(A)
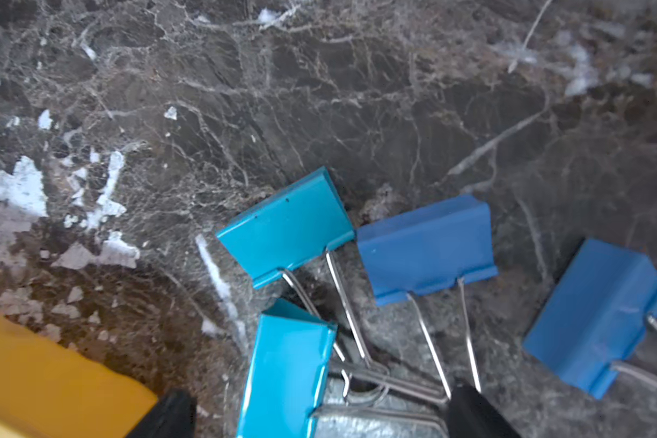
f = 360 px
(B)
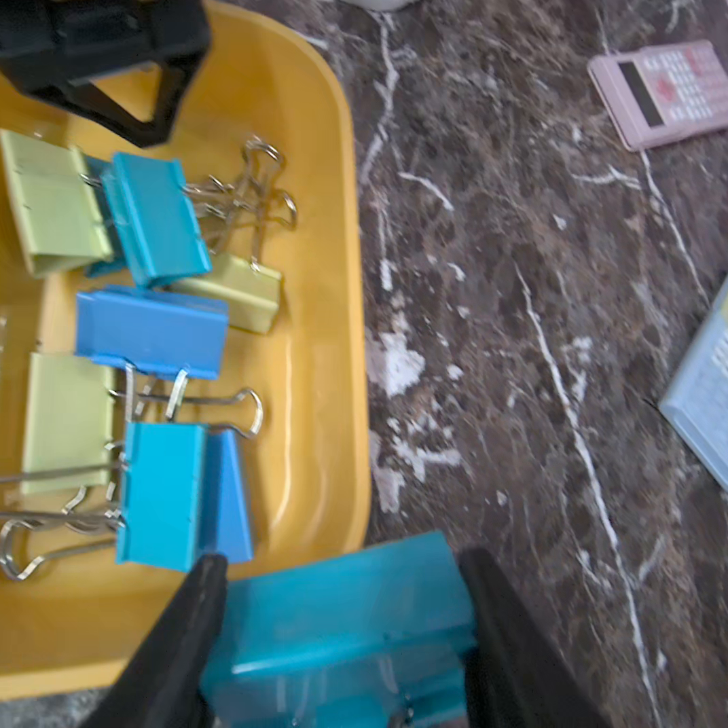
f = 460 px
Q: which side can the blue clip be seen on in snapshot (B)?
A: left
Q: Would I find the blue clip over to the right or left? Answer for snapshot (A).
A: right
